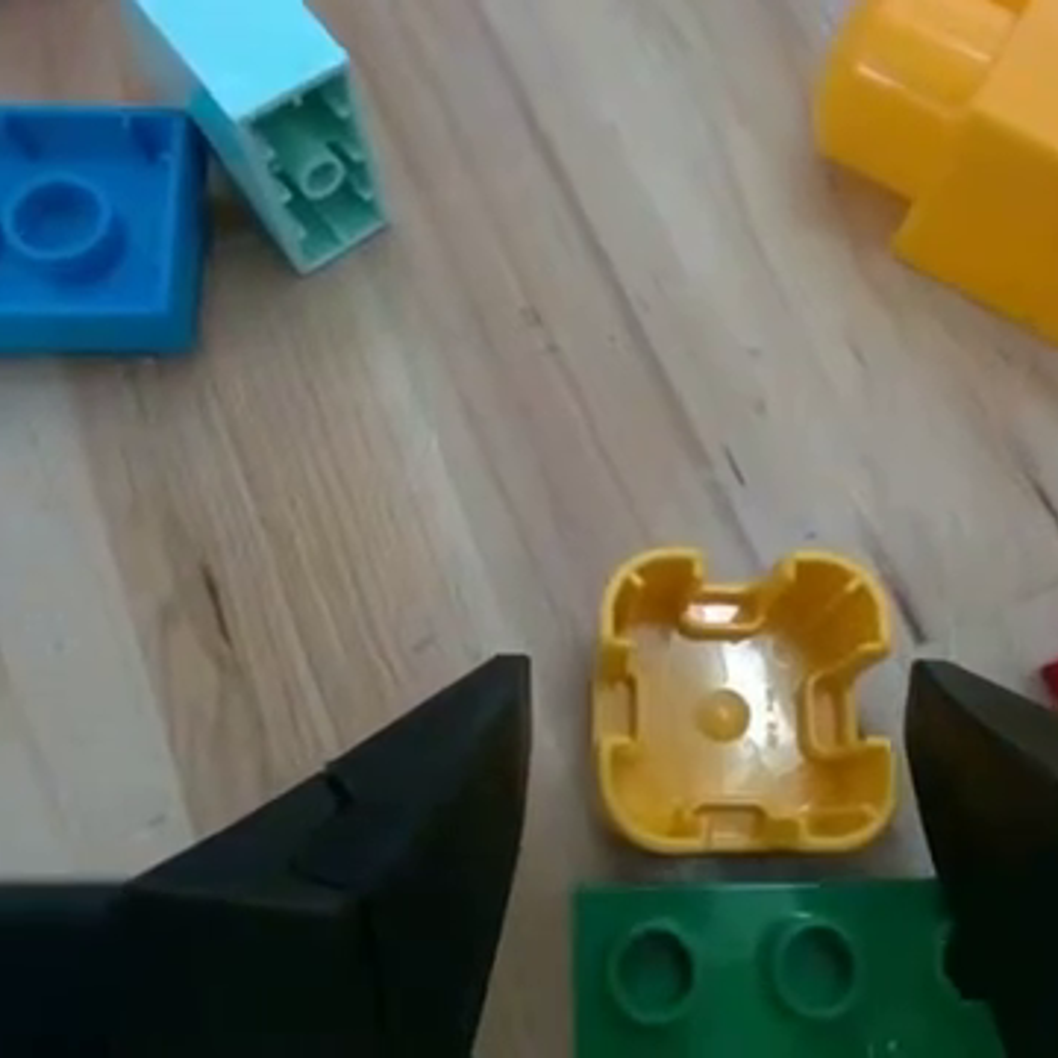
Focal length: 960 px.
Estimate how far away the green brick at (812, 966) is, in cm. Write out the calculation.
True size ≈ 3.8 cm
Edge pixels: (574, 966), (944, 966)
Size in the image = 944 - 574 = 370 px
Depth = focal length × true size / size in the image = 960 × 3.8 / 370 = 9.9 cm
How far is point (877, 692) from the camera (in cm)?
12.5
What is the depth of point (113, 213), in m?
0.125
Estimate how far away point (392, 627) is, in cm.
12.3
